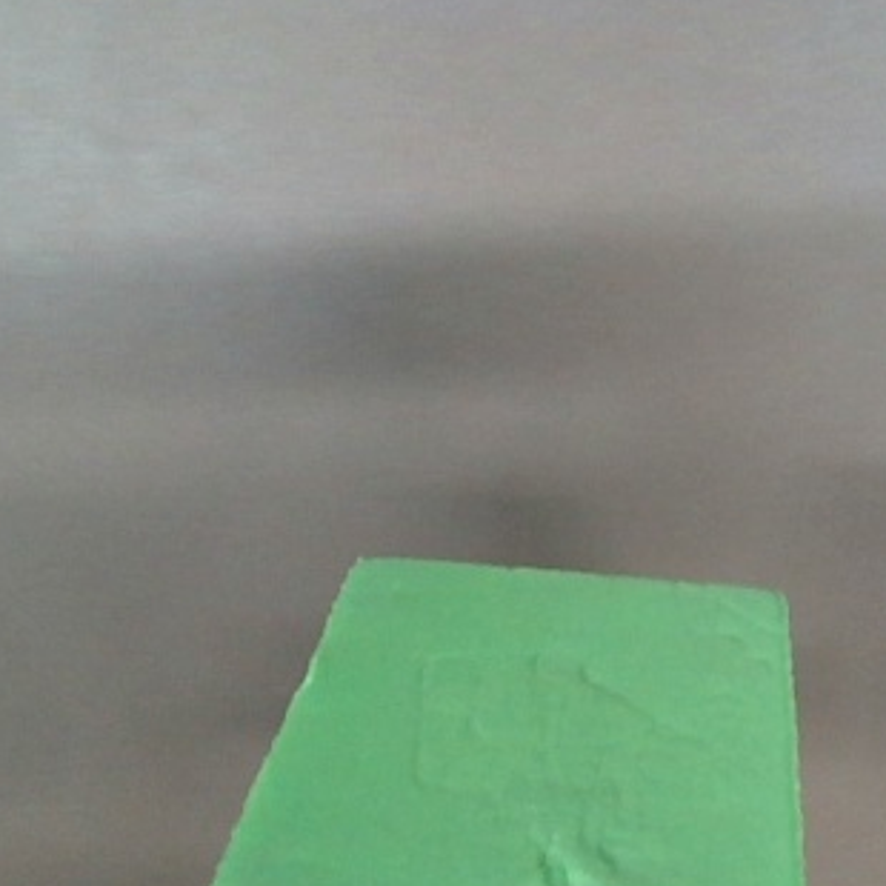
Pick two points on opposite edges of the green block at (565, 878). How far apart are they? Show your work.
True size ~ 5.8 cm
Edge pixels: (215, 878), (801, 878)
Apparent size = 801 - 215 = 586 px
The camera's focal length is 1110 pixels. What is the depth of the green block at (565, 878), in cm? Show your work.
Depth = focal length * true size / apparent size = 1110 * 5.8 / 586 = 11.0 cm
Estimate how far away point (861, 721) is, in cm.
25.0
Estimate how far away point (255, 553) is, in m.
0.267
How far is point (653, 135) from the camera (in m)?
0.222
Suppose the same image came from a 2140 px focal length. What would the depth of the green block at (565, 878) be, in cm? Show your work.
Depth = focal length * true size / apparent size = 2140 * 5.8 / 586 = 21.2 cm
